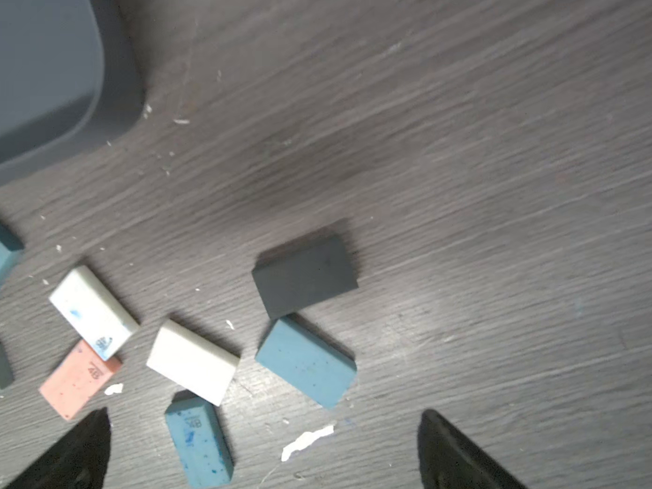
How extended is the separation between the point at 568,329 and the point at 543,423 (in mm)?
44

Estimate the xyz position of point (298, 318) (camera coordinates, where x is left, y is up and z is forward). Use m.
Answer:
(0.015, -0.035, 0.160)

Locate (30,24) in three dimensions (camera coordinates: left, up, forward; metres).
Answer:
(0.145, 0.102, 0.132)

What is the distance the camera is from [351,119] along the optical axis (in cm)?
14.6

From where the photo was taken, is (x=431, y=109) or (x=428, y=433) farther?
(x=431, y=109)

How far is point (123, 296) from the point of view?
15.8cm

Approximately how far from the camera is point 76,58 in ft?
0.44

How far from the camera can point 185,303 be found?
159 millimetres

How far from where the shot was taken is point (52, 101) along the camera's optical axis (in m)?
0.14

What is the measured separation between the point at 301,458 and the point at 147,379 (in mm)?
95

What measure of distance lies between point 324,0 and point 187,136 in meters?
0.08

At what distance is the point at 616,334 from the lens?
0.16m

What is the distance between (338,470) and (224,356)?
0.278 ft

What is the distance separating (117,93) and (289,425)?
6.66 inches

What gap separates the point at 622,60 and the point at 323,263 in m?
0.14

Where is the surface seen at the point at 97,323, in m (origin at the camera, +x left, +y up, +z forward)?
(0.123, -0.040, 0.150)

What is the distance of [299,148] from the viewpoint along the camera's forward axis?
147mm

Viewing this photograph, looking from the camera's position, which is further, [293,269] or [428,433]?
[293,269]

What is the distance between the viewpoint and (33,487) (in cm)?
5.8

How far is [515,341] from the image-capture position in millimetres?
162
